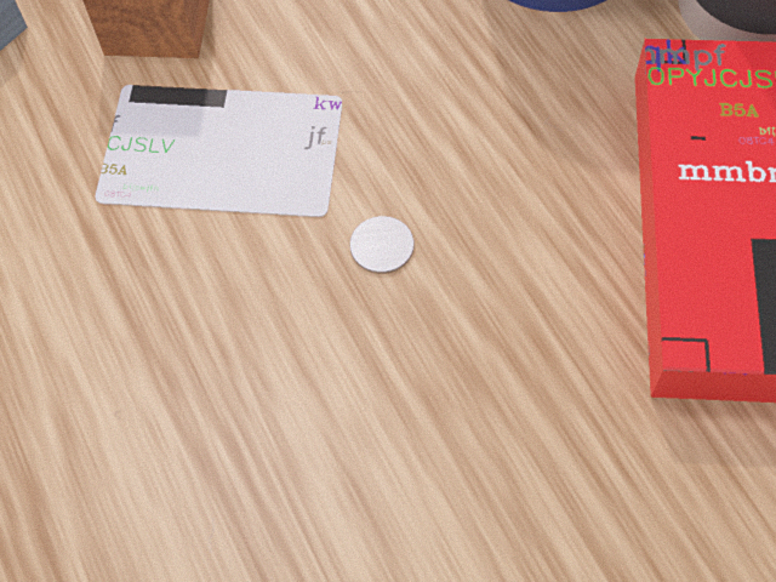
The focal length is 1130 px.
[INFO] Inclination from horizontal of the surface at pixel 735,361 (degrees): 0 deg
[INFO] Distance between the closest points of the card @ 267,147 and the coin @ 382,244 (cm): 1.3 cm
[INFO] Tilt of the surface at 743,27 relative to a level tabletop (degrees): 89 deg
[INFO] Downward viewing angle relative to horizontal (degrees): 62 deg
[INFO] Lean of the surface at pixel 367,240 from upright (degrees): 90 deg
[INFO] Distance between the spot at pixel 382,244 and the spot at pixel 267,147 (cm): 6.1 cm
